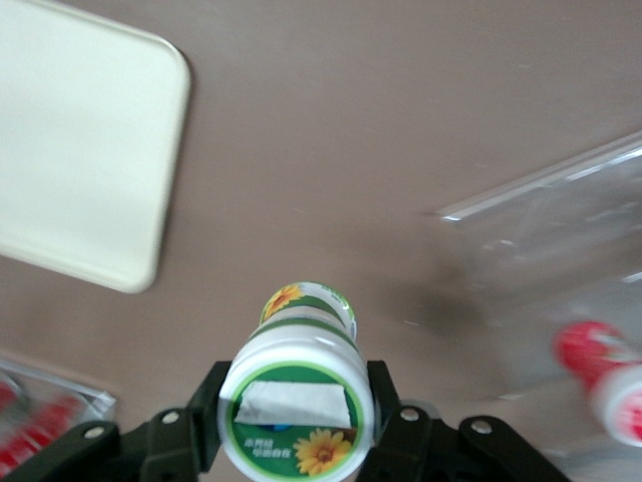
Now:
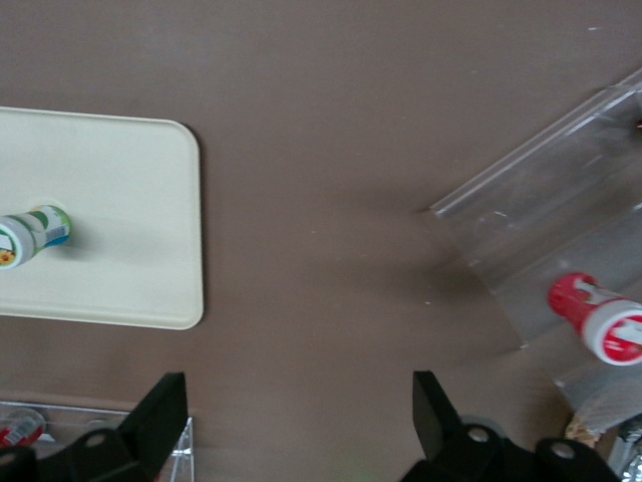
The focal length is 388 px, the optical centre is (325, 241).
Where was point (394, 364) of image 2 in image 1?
hidden
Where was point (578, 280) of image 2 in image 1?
[598, 330]
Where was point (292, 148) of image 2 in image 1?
[297, 108]
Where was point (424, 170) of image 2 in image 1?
[442, 167]
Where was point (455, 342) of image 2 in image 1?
[434, 376]
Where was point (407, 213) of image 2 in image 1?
[412, 213]
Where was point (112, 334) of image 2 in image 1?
[45, 281]
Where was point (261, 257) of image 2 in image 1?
[234, 228]
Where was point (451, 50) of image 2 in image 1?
[503, 35]
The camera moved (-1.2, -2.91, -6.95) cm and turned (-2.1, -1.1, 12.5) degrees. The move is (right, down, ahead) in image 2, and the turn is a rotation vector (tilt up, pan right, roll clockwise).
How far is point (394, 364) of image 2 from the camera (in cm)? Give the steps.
In image 1: hidden, so can't triangulate
Estimated depth: about 53.4 cm
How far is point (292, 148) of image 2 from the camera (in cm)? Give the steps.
In image 1: (297, 108)
Lens distortion: small
With the camera's turn undone = (297, 108) rotated by (2.1, 1.1, -12.5) degrees = (274, 101)
Parallax in y = 101 - 148 = -47 px
Pixels from centre = 101 - 241 = -140 px
Depth = (focal length * move down - pixels from centre * move ahead) / parallax = (388 * (-2.91) - (-140) * (-6.95)) / (-47) = (-1129.08 - 973) / (-47) = -2102.08 / (-47) = 44.7 cm
